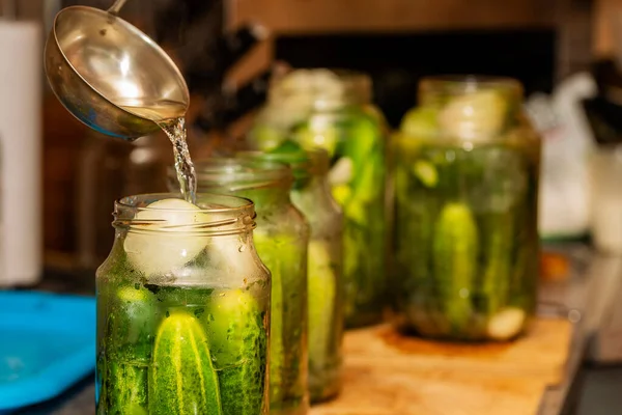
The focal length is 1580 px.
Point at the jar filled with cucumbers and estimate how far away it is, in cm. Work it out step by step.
Pixel: (467, 212)
Edges: (464, 338), (467, 79)
Apparent span = sqrt((467 - 464)^2 + (338 - 79)^2) = 259 px
Real span: about 20.7 cm
Depth = focal length * real span / apparent span = 1580 * 20.7 / 259 = 126.3 cm
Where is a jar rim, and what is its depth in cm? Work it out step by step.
Pixel: (201, 217)
Edges: (114, 213), (255, 215)
Apparent span = sqrt((255 - 114)^2 + (215 - 213)^2) = 141 px
Real span: about 8.1 cm
Depth = focal length * real span / apparent span = 1580 * 8.1 / 141 = 90.8 cm
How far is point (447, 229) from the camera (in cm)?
125.1
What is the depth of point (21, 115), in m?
1.48
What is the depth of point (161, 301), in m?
0.89
